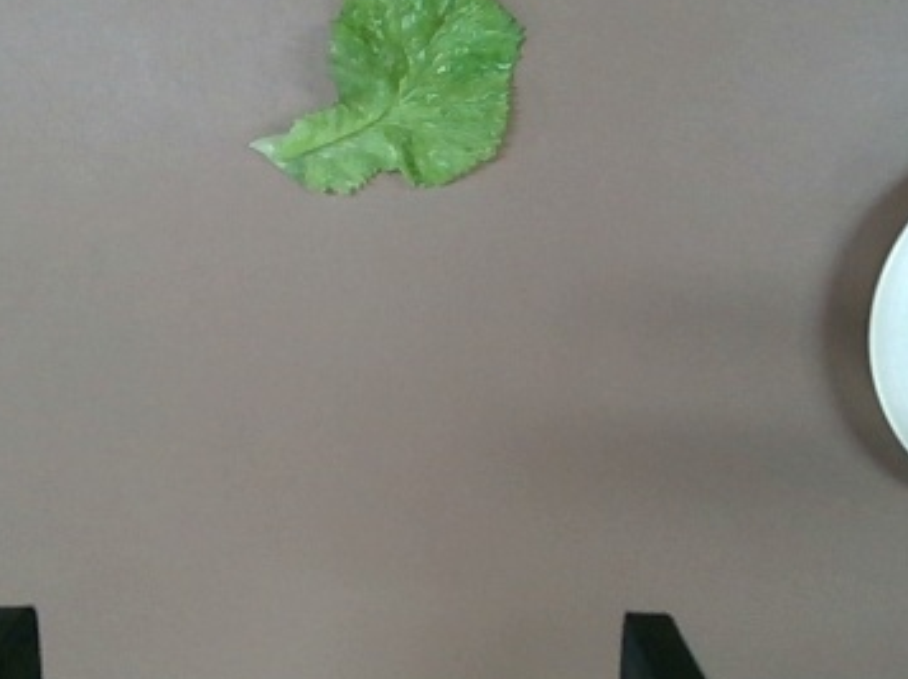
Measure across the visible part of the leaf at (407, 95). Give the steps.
Actual size ≈ 11.5 cm
Edges: (331, 50), (497, 149)
Size in the image = sqrt((497 - 331)^2 + (149 - 50)^2) = 193 px
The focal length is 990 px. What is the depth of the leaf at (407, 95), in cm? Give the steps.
Depth = focal length * actual size / size in the image = 990 * 11.5 / 193 = 59.0 cm
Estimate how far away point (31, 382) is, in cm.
63.7
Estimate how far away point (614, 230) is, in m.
0.596
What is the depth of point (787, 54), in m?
0.574
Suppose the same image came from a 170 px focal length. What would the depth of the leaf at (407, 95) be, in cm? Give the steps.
Depth = focal length * actual size / size in the image = 170 * 11.5 / 193 = 10.1 cm
